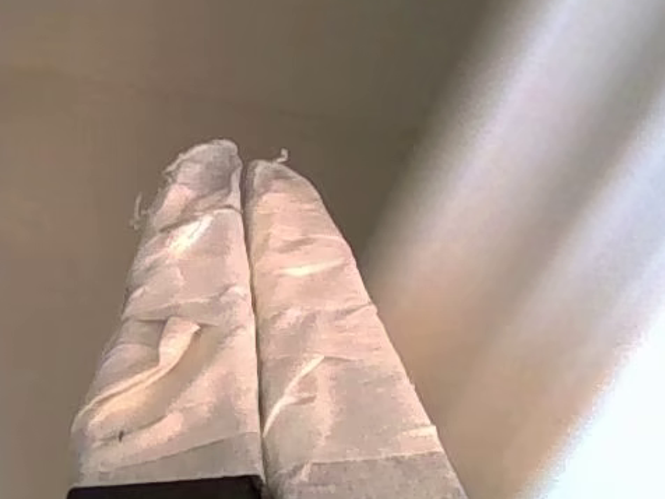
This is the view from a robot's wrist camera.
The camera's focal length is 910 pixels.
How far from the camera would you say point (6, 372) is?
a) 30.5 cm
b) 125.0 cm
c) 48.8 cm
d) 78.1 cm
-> c
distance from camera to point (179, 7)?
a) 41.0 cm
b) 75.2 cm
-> b
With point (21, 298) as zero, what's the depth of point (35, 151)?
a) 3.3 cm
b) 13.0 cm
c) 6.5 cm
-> b
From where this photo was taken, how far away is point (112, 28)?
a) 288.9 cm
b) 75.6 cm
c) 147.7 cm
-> b
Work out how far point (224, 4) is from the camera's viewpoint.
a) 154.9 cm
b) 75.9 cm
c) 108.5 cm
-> b
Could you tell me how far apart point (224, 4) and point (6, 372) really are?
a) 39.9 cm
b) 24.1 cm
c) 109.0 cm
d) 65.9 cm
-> a
